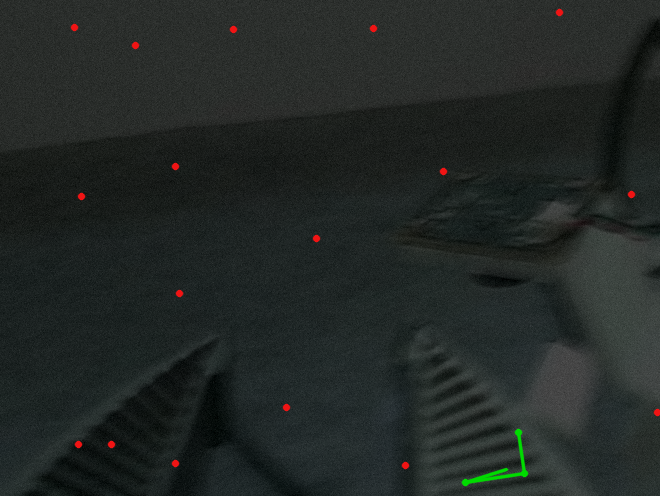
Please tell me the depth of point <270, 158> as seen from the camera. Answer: about 454 mm
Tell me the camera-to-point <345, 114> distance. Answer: about 518 mm
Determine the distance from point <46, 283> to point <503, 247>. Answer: about 241 mm
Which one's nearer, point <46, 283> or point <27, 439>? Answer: point <27, 439>
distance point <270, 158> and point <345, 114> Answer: about 90 mm
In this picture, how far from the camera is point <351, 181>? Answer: about 440 mm
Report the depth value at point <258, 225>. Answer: about 388 mm
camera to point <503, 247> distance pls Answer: about 161 mm
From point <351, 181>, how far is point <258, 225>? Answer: about 80 mm
